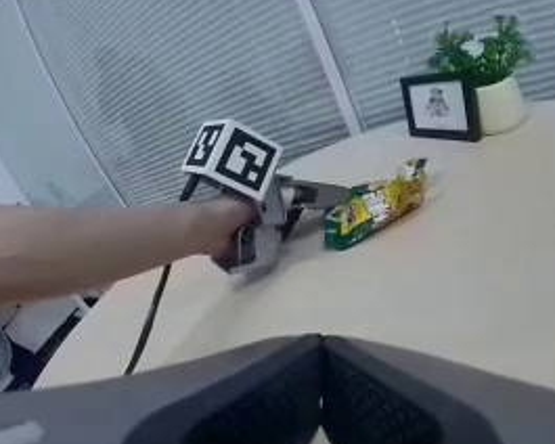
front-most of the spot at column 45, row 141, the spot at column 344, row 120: the spot at column 344, row 120
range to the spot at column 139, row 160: 109.0 centimeters
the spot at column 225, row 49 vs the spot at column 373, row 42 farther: the spot at column 225, row 49
